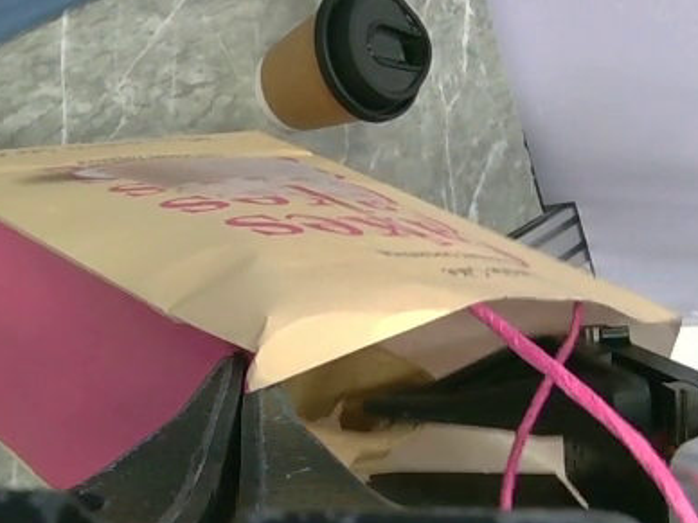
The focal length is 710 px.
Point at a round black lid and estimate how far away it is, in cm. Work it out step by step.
Position in the image: (375, 49)
Edges: (322, 2), (415, 94)
Apparent size = √((415 - 322)² + (94 - 2)²) = 131 px
Actual size ≈ 8.2 cm
Distance = focal length × actual size / apparent size = 710 × 8.2 / 131 = 44.4 cm
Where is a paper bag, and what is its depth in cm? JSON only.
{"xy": [339, 304], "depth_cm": 14.3}
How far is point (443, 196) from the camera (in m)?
0.625
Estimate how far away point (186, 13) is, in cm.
47.3
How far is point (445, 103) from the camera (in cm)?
63.4
